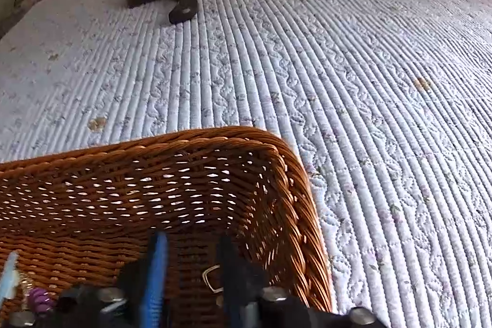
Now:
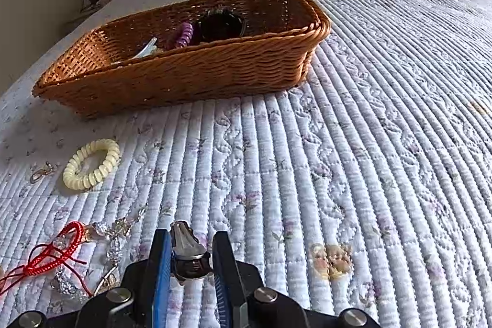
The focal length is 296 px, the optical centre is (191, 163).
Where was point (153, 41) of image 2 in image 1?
[10, 260]
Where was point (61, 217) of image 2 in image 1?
out of view
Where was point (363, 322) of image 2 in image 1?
on the gripper
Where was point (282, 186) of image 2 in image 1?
out of view
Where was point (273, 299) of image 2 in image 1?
on the gripper
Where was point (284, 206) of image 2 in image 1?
out of view
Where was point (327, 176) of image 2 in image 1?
out of view
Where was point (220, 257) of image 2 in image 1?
on the gripper
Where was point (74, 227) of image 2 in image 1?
out of view
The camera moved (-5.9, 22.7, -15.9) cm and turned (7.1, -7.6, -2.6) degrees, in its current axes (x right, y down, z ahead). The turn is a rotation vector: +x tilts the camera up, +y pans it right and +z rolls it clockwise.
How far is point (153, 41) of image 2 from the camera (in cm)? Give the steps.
Match in image 1: (10, 260)
Lens distortion: too large to triangulate
Depth ≈ 32.9 cm
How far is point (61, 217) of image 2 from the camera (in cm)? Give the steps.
Match in image 1: out of view, so can't triangulate
Depth ≈ 21.1 cm
